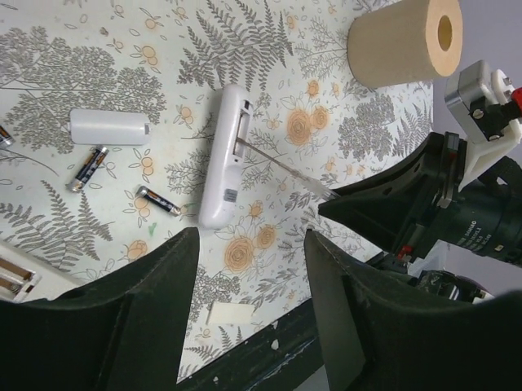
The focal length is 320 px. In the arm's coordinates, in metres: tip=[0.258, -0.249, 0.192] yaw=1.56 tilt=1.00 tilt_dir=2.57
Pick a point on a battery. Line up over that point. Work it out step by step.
Battery: pixel (100, 151)
Going straight down, the gripper lands at: (128, 205)
Offset right in the image: about -0.025 m
Offset up in the image: about 0.047 m
Image right, in the arm's axes = (cos(yaw), sin(yaw)) = (cos(1.56), sin(1.56)) = (0.011, 1.000)
Image up, in the arm's axes = (-sin(yaw), cos(yaw)) = (-1.000, 0.011)
Move = offset right * image right + offset up * image up = -0.025 * (0.011, 1.000) + 0.047 * (-1.000, 0.011) = (-0.047, -0.024) m
New position = tip + move = (0.258, -0.249) + (-0.047, -0.024) = (0.211, -0.273) m
Length of the move = sqrt((-0.047)^2 + (-0.024)^2) = 0.053 m
Lined up already (within 0.02 m)? 0.053 >= 0.02, so no
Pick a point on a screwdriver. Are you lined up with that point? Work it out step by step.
Screwdriver: pixel (311, 183)
Going straight down, the gripper lands at: (128, 205)
Offset right in the image: about 0.158 m
Offset up in the image: about 0.019 m
Image right, in the arm's axes = (cos(yaw), sin(yaw)) = (cos(1.56), sin(1.56)) = (0.011, 1.000)
Image up, in the arm's axes = (-sin(yaw), cos(yaw)) = (-1.000, 0.011)
Move = offset right * image right + offset up * image up = 0.158 * (0.011, 1.000) + 0.019 * (-1.000, 0.011) = (-0.017, 0.158) m
New position = tip + move = (0.258, -0.249) + (-0.017, 0.158) = (0.241, -0.091) m
Length of the move = sqrt((-0.017)^2 + 0.158^2) = 0.159 m
Lined up (within 0.02 m)? 0.159 >= 0.02, so no
